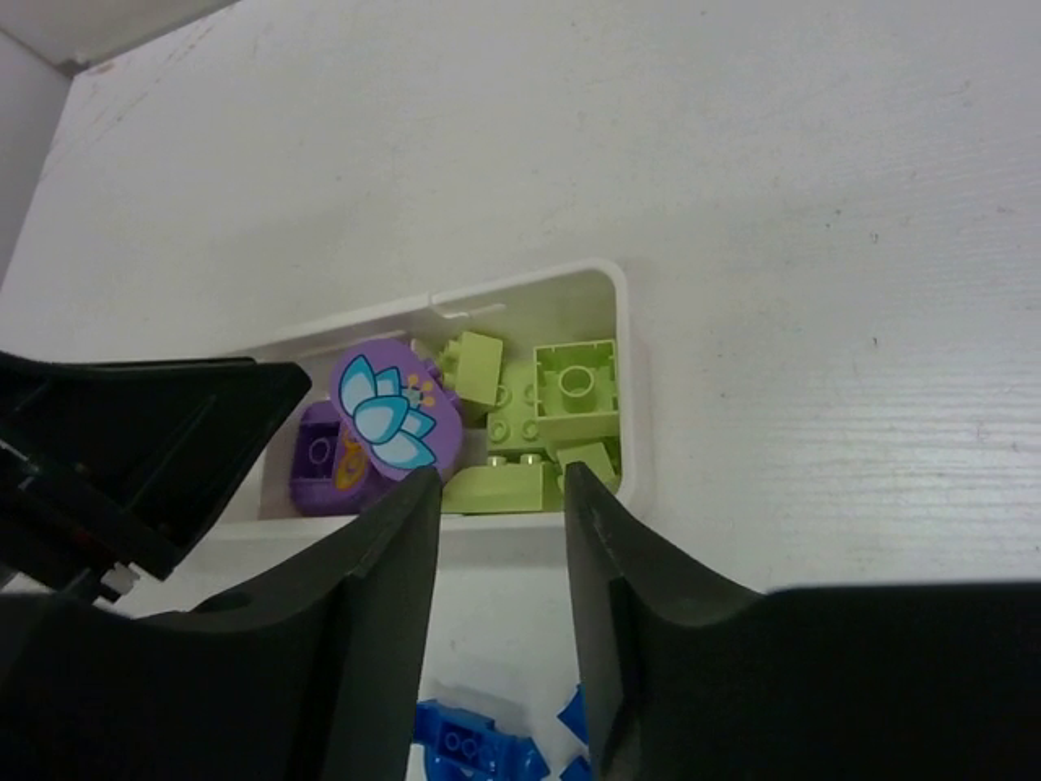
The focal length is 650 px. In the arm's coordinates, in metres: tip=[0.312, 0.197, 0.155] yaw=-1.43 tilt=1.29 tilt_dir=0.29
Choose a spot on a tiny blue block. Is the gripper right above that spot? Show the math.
Tiny blue block: pixel (464, 744)
Where the gripper would land: (664, 552)
Offset right in the image ≈ -0.084 m
Offset up in the image ≈ -0.072 m
Image right, in the arm's axes = (cos(yaw), sin(yaw)) = (cos(-1.43), sin(-1.43)) = (0.140, -0.990)
Image up, in the arm's axes = (-sin(yaw), cos(yaw)) = (0.990, 0.140)
Move = offset right × image right + offset up × image up = -0.084 × (0.140, -0.990) + (-0.072) × (0.990, 0.140) = (-0.083, 0.073) m
Target = tip + move = (0.312, 0.197) + (-0.083, 0.073) = (0.229, 0.270) m
Length of the move = √((-0.083)² + 0.073²) = 0.111 m
Lined up (within 0.02 m)? 0.111 ≥ 0.02, so no
